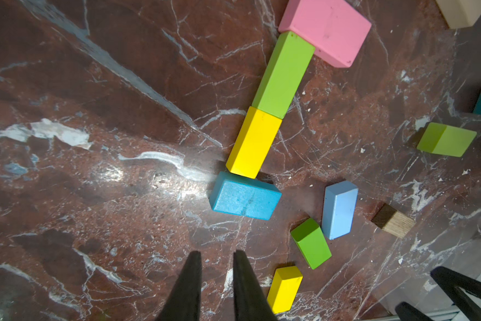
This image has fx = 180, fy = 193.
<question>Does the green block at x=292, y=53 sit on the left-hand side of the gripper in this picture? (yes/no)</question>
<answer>no</answer>
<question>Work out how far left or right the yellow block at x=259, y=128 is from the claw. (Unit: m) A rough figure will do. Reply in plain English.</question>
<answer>In the left-right direction, the yellow block at x=259, y=128 is displaced from the claw by 0.03 meters to the right.</answer>
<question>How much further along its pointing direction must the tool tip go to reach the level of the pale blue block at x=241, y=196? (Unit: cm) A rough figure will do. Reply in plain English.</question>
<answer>The fingertips would come level with the pale blue block at x=241, y=196 after a forward move of 6 centimeters.</answer>
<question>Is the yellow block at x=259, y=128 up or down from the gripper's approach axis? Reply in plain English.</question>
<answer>In the gripper's own frame, pointing straight at the yellow block at x=259, y=128 requires the gripper to move up.</answer>
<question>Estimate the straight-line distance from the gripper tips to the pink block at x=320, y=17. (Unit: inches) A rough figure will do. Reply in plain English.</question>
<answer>From the fingertips, the distance to the pink block at x=320, y=17 comes to 6 inches.</answer>
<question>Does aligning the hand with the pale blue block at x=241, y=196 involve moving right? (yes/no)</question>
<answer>yes</answer>
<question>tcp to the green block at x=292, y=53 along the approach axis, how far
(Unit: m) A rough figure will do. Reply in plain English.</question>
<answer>The approach depth from the fingertips to the green block at x=292, y=53 is about 0.08 meters.</answer>
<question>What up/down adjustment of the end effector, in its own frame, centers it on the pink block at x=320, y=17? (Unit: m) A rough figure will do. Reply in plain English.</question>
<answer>For the arm to point straight at the pink block at x=320, y=17, its up/down shift in gripper coordinates is 0.11 meters up.</answer>
